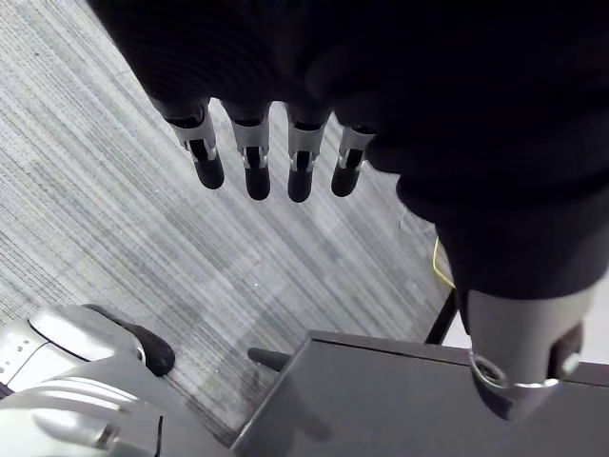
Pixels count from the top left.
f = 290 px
1. Judge whether the point at <287, 370> lies more than 80 cm away from the camera.
1: No
2: Yes
1
2. Can you tell how far the point at <64, 192> is from the camera?
1: 13.5 cm
2: 49.6 cm
3: 25.8 cm
2
3. the depth at the point at <275, 188>?
1: 44.0 cm
2: 68.8 cm
2
4. How distant is the point at <64, 192> from the point at <553, 367>?
1: 116.3 cm
2: 65.6 cm
2
